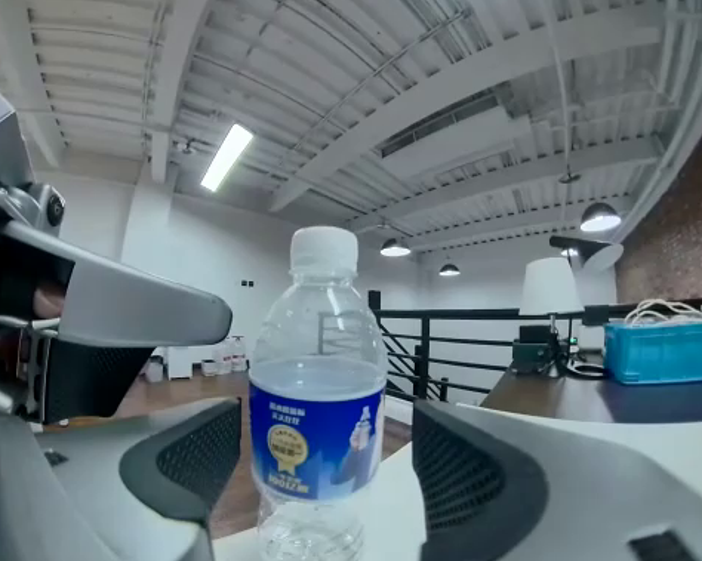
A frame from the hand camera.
distance from camera to point <452, 159>?
Estimated at 7.2ft.
Point <511, 162> or point <372, 114>: which one is farther away from the camera?
Point <511, 162> is the farther one.
Measure point <452, 159> to point <242, 256>, straight line.
I'd say 10.0ft.
Measure the straight-line distance from point <372, 114> to point <452, 207>.
Roughly 8.2ft in a straight line.
Is point <452, 207> in front of point <242, 256>, as seen from the camera? Answer yes or no.
no
Give me the range from the camera to point <443, 92>.
4.9ft.
